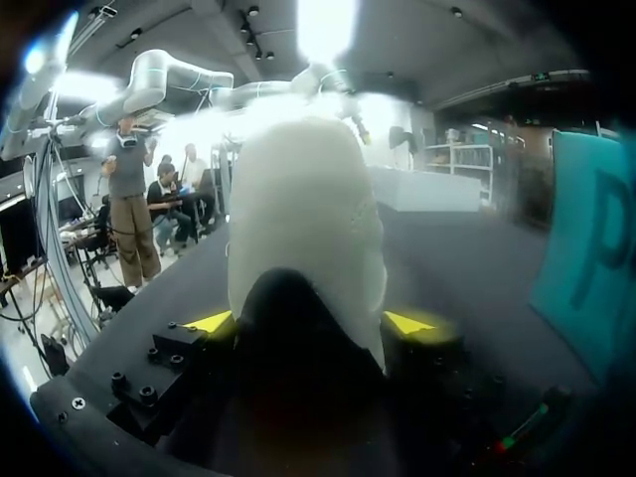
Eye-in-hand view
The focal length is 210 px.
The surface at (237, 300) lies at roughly 88 mm from the camera.
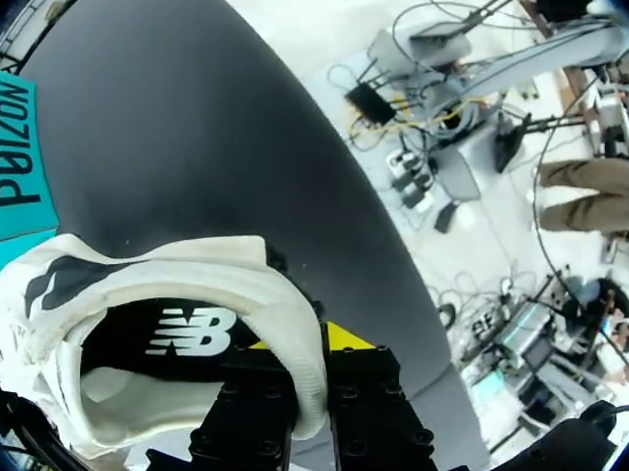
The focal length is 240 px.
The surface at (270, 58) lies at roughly 224 mm from the camera.
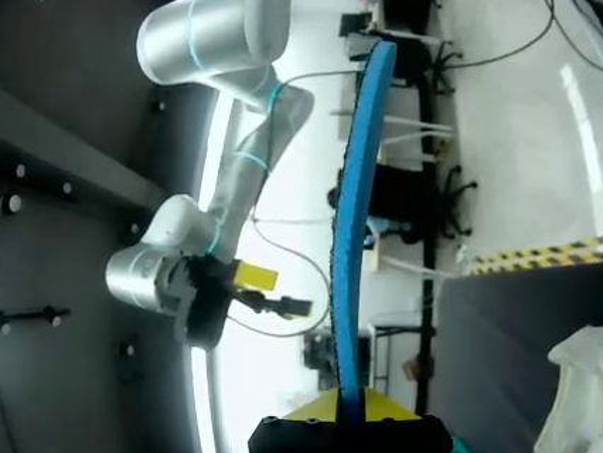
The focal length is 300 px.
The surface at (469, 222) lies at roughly 2148 mm from the camera.
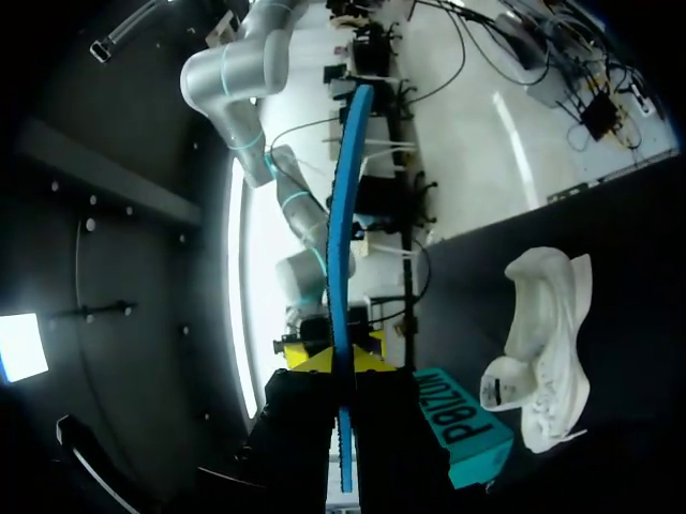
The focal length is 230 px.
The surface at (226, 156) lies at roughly 2889 mm from the camera.
